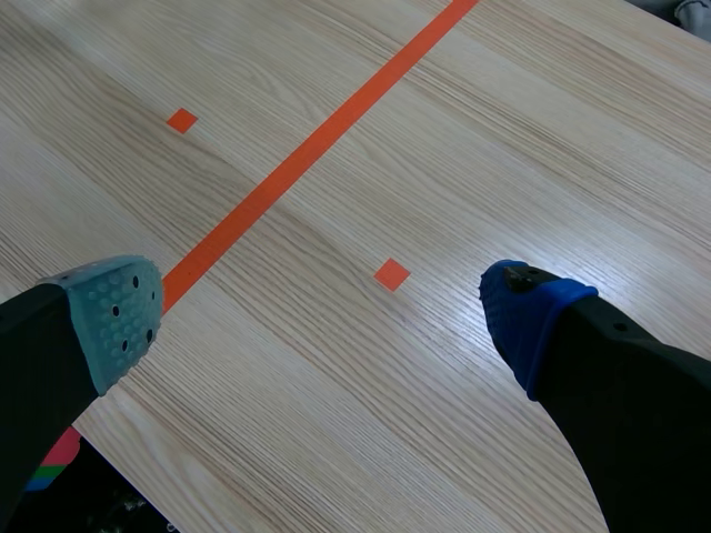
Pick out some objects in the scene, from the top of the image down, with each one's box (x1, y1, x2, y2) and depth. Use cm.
1. orange tape strip: [163, 0, 479, 313]; 32.5 cm
2. orange square sticker: [168, 108, 198, 134]; 36.4 cm
3. orange square sticker: [374, 259, 410, 292]; 32.6 cm

